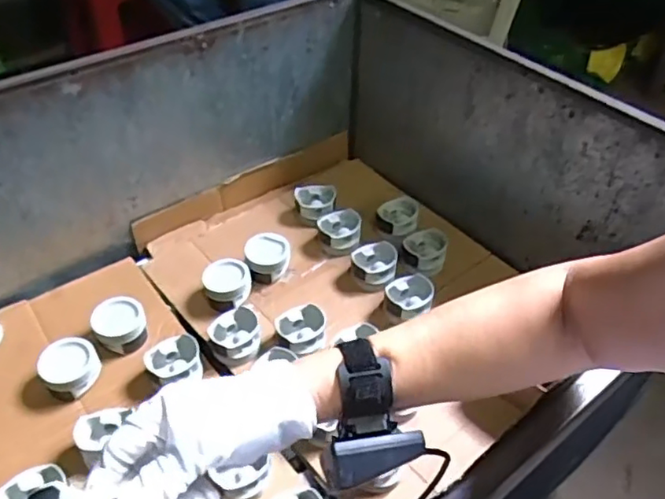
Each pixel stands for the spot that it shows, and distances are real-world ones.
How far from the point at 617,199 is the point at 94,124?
2.499 ft

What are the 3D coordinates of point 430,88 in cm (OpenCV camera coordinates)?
(16.5, -27.3, 100.6)

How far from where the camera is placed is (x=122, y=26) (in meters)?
1.655

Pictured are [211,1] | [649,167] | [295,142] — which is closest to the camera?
[649,167]

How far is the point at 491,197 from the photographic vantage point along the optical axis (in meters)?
1.013

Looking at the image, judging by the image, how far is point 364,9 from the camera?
1.026 m

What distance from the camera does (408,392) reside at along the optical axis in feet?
1.343

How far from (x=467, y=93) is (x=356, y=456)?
2.312ft

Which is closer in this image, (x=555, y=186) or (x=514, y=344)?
(x=514, y=344)

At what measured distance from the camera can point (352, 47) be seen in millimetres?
1061

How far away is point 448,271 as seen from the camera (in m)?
1.022

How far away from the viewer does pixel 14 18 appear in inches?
65.77

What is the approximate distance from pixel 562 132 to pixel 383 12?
37.8 cm

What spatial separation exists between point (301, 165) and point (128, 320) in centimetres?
49.7

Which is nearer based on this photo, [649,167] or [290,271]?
[649,167]

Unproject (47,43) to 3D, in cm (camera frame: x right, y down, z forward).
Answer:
(-84.4, -61.0, 175.1)

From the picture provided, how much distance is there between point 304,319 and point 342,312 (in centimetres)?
8.9

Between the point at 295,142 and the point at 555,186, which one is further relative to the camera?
the point at 295,142

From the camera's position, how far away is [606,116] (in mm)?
783

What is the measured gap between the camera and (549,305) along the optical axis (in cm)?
40.7

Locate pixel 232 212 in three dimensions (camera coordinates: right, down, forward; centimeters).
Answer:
(-18.9, -7.1, 111.7)

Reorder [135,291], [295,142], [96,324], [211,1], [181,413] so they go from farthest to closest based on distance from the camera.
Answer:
[211,1] → [295,142] → [135,291] → [96,324] → [181,413]

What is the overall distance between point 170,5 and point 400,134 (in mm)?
825
